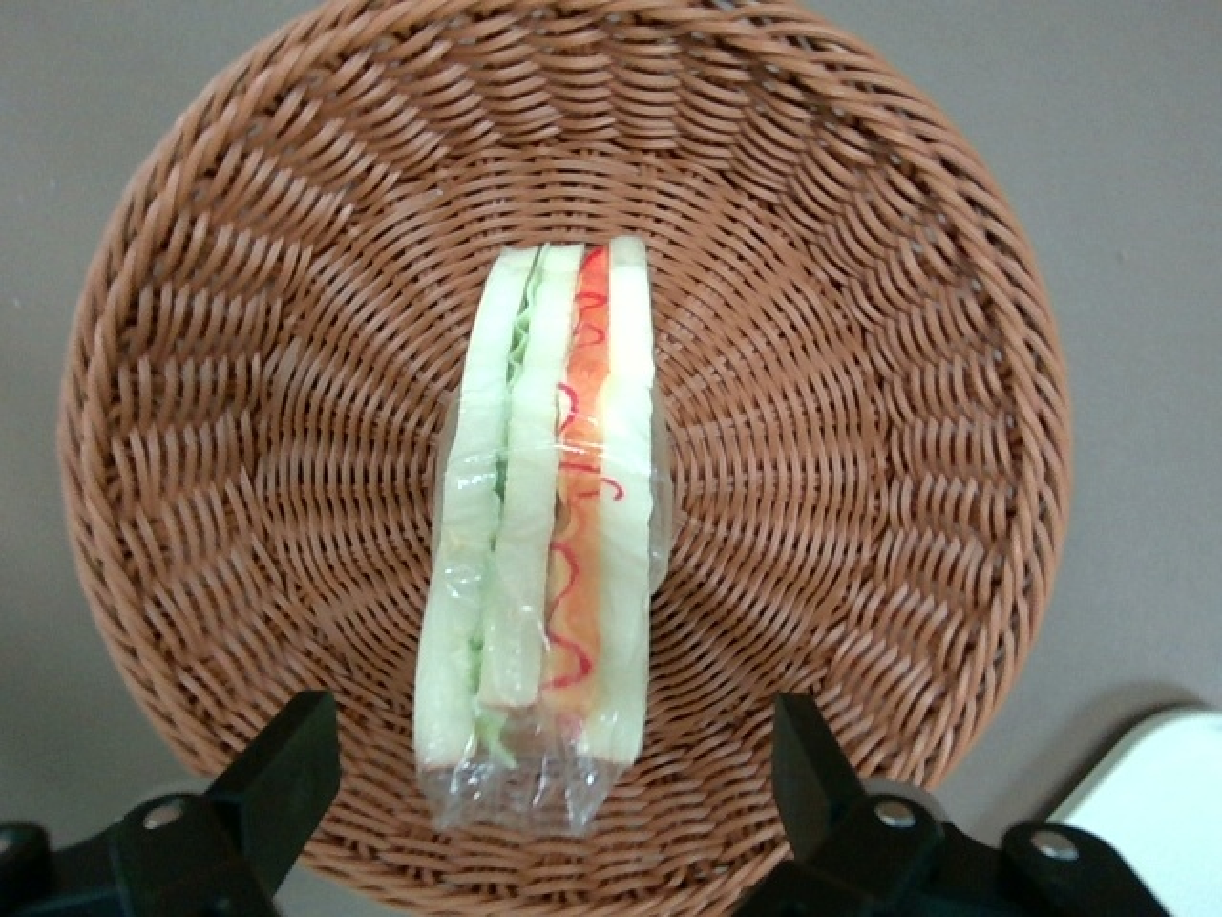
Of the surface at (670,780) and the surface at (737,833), the surface at (737,833) is higher.
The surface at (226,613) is three centimetres above the work surface.
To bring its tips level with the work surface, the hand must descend eleven centimetres.
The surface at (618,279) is six centimetres above the work surface.
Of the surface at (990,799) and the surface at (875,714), the surface at (990,799) is lower.
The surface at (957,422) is four centimetres above the work surface.
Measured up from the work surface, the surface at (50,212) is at zero centimetres.
